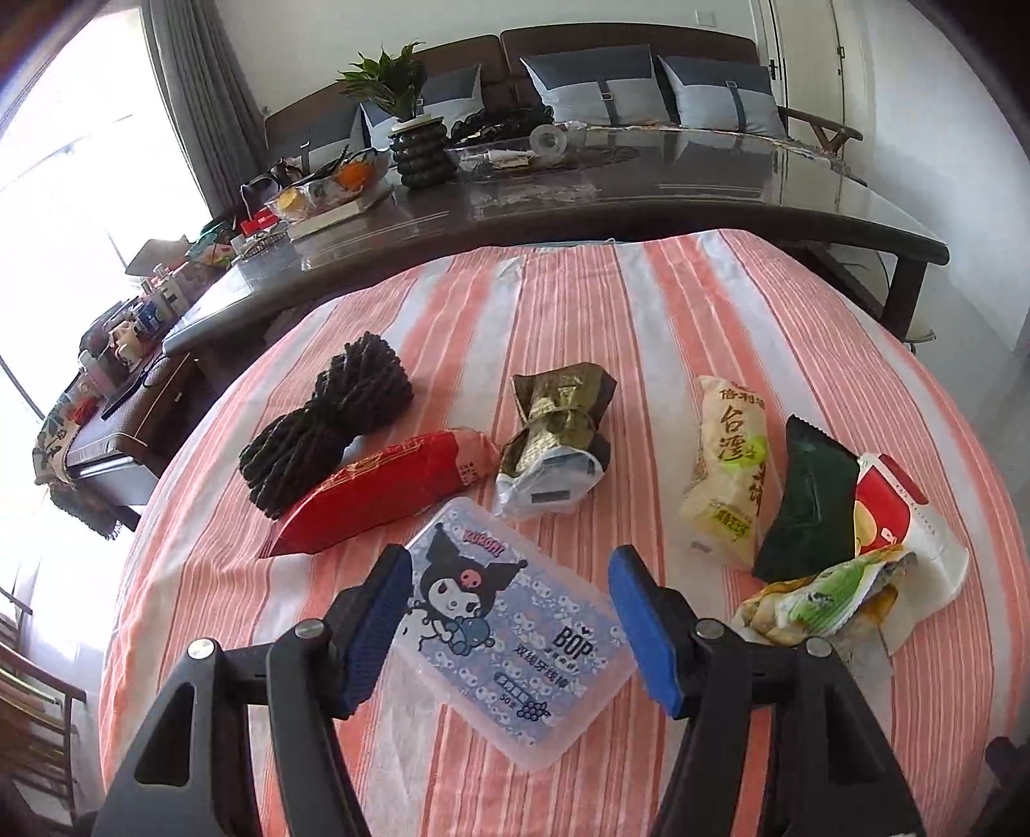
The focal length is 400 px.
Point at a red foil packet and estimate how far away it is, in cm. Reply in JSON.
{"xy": [387, 487], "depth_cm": 17.0}
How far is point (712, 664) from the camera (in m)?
0.060
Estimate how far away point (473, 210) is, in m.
0.408
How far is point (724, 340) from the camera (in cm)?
22.5
